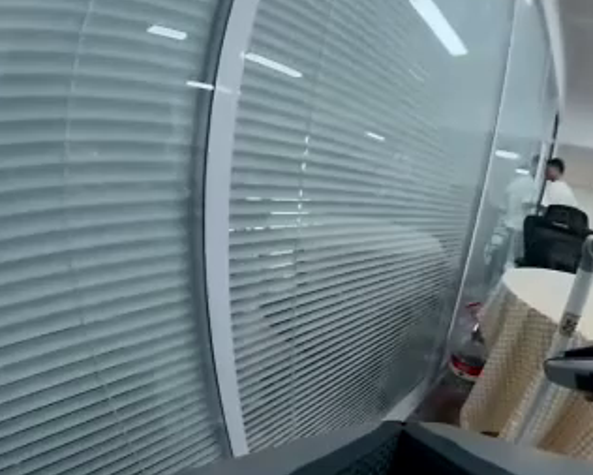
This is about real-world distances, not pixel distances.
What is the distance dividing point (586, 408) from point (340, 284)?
72.3 centimetres

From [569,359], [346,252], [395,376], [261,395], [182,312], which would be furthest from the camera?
[395,376]

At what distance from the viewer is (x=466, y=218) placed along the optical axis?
1024mm

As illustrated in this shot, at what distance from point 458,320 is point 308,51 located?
1301 mm

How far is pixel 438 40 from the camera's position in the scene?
2.048 feet

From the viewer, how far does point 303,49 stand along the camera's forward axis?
1.422ft

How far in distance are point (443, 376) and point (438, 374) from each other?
0.043 m

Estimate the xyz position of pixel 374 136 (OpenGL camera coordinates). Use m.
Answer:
(0.153, 0.218, -0.581)

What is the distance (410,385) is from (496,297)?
561mm

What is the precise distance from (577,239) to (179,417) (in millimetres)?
2036

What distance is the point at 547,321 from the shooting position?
0.536 m

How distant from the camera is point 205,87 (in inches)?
14.26

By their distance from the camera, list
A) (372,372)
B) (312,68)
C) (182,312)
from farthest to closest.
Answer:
(372,372) > (312,68) > (182,312)

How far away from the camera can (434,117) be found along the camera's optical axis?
70.1 cm

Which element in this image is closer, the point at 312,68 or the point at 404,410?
the point at 312,68

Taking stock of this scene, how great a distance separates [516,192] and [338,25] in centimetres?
173.2

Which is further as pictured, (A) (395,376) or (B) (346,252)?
(A) (395,376)

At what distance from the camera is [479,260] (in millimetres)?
1202

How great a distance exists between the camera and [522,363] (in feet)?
1.994

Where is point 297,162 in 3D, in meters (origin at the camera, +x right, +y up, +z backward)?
(-0.001, 0.124, -0.484)

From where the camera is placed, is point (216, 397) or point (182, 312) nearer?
point (182, 312)

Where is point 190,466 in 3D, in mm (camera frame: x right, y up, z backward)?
(-224, -395, -436)

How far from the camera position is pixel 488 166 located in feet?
3.372
